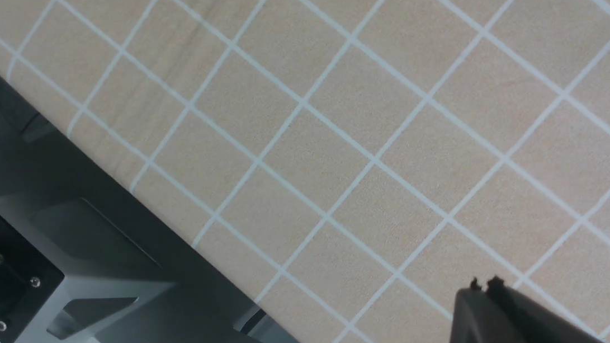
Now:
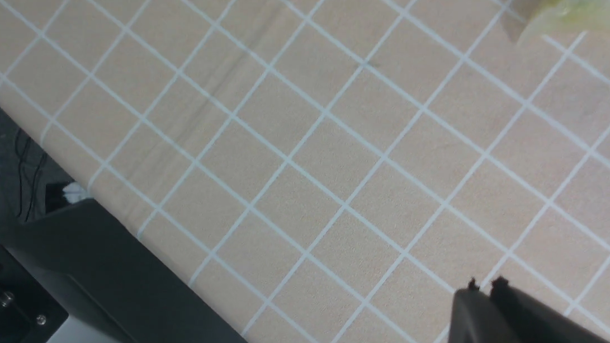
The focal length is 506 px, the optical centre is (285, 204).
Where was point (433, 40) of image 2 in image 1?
out of view
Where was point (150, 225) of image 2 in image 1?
[142, 182]
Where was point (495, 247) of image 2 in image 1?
[565, 212]
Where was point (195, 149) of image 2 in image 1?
[188, 89]
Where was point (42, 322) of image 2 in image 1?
[36, 284]
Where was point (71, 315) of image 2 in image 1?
[68, 275]
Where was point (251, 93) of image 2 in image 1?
[255, 13]
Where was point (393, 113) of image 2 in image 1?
[442, 37]
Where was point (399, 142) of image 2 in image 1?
[448, 78]
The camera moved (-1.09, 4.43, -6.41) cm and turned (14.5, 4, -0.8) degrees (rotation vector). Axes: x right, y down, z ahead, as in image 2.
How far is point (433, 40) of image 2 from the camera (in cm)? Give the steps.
Same point in image 1: out of view, so can't triangulate
Depth: about 33.0 cm
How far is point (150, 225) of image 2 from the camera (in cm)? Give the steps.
Same point in image 1: (142, 182)
Lens distortion: small
With the camera's turn undone = (142, 182) rotated by (-14.5, -4, 0.8) degrees = (99, 310)
Shift in y = 310 - 225 = 85 px
Pixels from centre = 310 - 204 = 106 px
Depth = (focal length * move down - pixels from centre * move ahead) / shift = (506 * 4.43 - 106 * (-6.41)) / 85 = (2241.58 - (-679.46)) / 85 = 2921.04 / 85 = 34.4 cm
